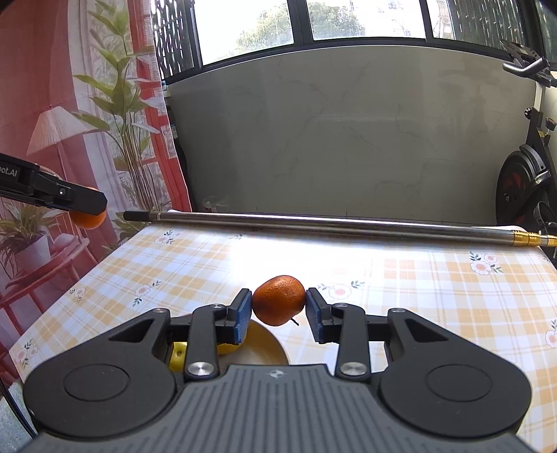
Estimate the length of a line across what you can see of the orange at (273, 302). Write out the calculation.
Real span ~ 3.0 cm
Edges: (256, 316), (301, 283)
Span in the image = sqrt((301 - 256)**2 + (316 - 283)**2) = 56 px
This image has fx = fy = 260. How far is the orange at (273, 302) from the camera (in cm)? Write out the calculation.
Distance = focal length * real span / span in the image = 260 * 3.0 / 56 = 13.9 cm
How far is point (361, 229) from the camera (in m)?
0.433
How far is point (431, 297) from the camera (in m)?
0.280
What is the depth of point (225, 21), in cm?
124.1
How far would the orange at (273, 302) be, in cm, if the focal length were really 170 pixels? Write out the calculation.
Distance = focal length * real span / span in the image = 170 * 3.0 / 56 = 9.1 cm
